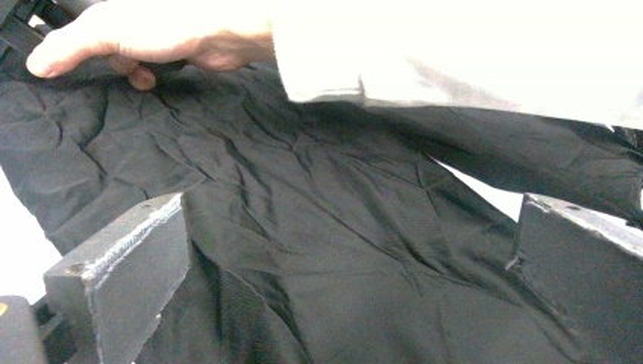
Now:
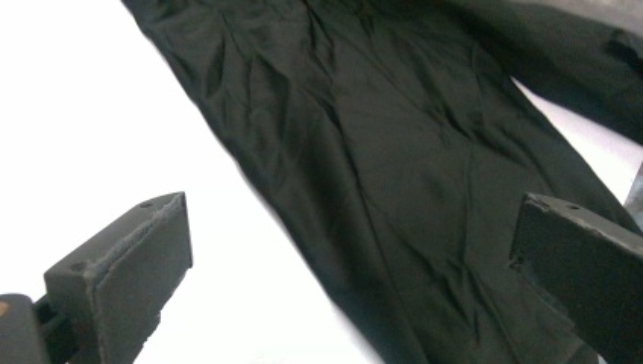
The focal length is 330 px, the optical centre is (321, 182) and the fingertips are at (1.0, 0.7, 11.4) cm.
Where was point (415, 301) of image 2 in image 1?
out of view
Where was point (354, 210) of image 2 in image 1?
out of view
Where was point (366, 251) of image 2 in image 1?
out of view
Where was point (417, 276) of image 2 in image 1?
out of view
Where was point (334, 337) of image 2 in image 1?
out of view
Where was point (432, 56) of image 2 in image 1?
[378, 180]
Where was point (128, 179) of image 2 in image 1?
out of view
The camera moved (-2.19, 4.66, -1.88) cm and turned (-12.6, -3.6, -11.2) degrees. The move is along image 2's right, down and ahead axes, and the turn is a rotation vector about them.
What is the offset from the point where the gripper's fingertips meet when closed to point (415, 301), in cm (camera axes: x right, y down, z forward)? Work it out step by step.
Match in image 1: out of view, so can't triangulate
Depth by eye ≈ 13.1 cm
Right of the camera = (x − centre x) × depth / focal length = (415 − 321) × 13.1 / 330 = 3.7 cm
Down from the camera = (y − centre y) × depth / focal length = (301 − 182) × 13.1 / 330 = 4.7 cm
Offset = (right, down, depth) − fingertips = (3.7, 4.7, 13.1) − (1.0, 0.7, 11.4) = (2.7, 4.0, 1.7) cm
Between the fingers? no
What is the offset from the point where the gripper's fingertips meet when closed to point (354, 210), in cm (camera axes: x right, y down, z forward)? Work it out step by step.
Match in image 1: out of view, so can't triangulate
Depth by eye ≈ 14.2 cm
Right of the camera = (x − centre x) × depth / focal length = (354 − 321) × 14.2 / 330 = 1.4 cm
Down from the camera = (y − centre y) × depth / focal length = (210 − 182) × 14.2 / 330 = 1.2 cm
Offset = (right, down, depth) − fingertips = (1.4, 1.2, 14.2) − (1.0, 0.7, 11.4) = (0.4, 0.5, 2.8) cm
Between the fingers? no
